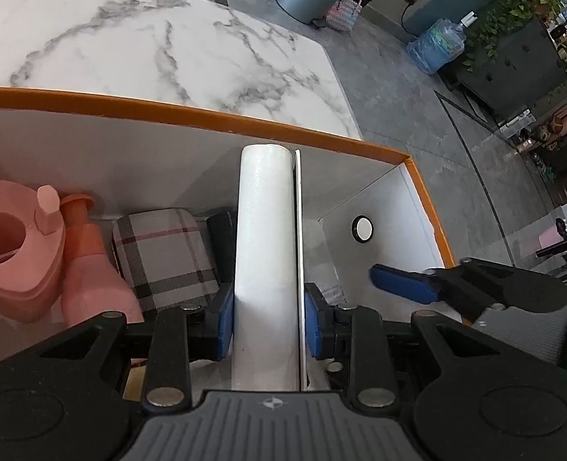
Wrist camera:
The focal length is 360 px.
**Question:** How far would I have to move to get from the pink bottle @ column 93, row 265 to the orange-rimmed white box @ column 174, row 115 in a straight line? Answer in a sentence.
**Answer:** distance from the pink bottle @ column 93, row 265 to the orange-rimmed white box @ column 174, row 115 is roughly 9.2 centimetres

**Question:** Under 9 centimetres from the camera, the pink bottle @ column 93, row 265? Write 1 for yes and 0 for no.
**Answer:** 0

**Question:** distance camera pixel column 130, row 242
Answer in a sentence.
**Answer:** The depth of pixel column 130, row 242 is 21.2 centimetres.

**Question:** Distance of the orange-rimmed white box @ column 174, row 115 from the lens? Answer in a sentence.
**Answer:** From where the picture was taken, the orange-rimmed white box @ column 174, row 115 is about 15.4 centimetres away.

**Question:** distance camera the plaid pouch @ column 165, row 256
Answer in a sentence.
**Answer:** The plaid pouch @ column 165, row 256 is at a depth of 22.1 centimetres.

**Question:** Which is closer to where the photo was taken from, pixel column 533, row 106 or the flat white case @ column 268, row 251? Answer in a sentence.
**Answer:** Weighing pixel column 533, row 106 against the flat white case @ column 268, row 251 for camera distance, the nearer is the flat white case @ column 268, row 251.

